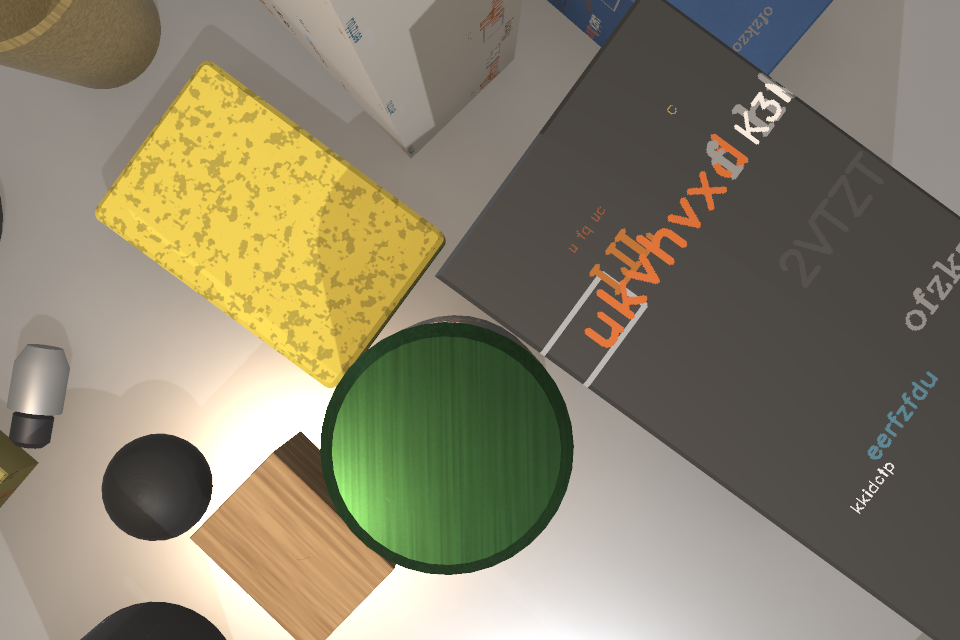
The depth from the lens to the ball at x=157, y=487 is 0.37 meters.
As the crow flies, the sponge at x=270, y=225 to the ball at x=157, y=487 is 0.10 meters.
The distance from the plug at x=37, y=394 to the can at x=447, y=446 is 0.18 meters.
